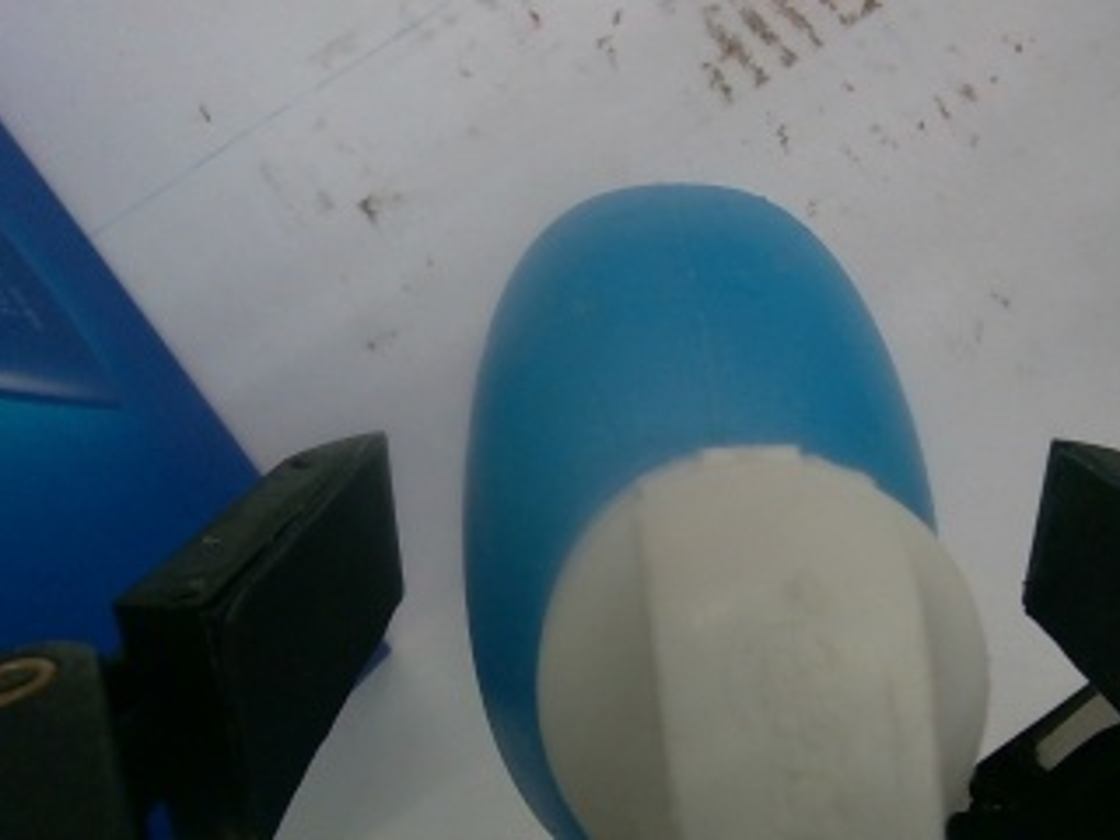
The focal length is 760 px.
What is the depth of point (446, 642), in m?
0.240
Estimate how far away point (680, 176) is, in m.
0.241
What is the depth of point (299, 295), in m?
0.235
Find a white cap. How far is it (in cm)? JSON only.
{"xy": [764, 673], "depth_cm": 4.7}
